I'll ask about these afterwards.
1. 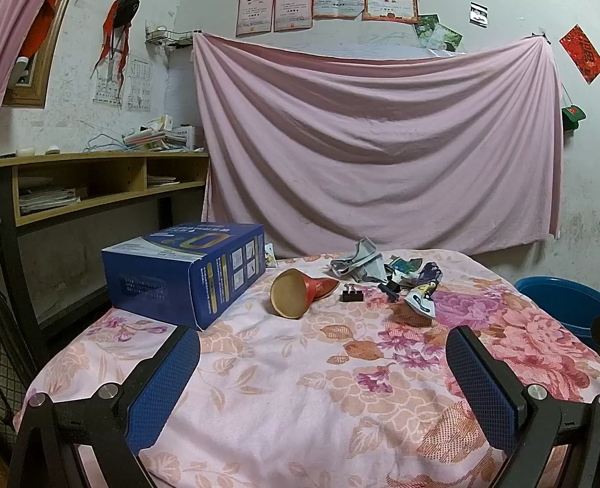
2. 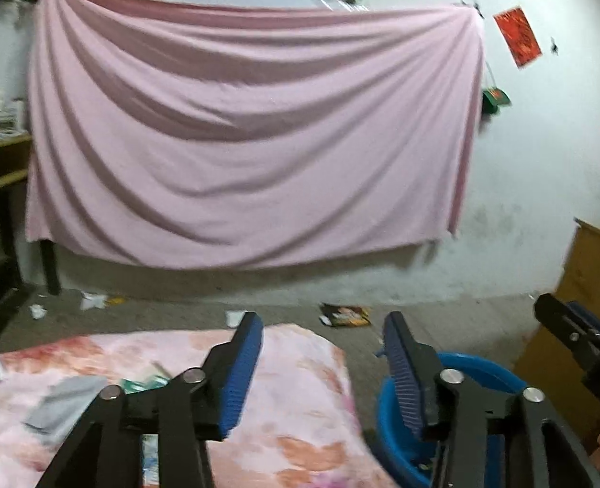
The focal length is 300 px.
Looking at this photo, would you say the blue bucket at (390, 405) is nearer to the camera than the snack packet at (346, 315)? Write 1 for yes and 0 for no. 1
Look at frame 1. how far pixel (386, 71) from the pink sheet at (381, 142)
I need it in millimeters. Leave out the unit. 339
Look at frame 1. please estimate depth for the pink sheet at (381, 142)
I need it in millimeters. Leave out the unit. 1181
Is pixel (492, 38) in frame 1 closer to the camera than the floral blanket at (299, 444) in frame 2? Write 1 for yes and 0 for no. 0
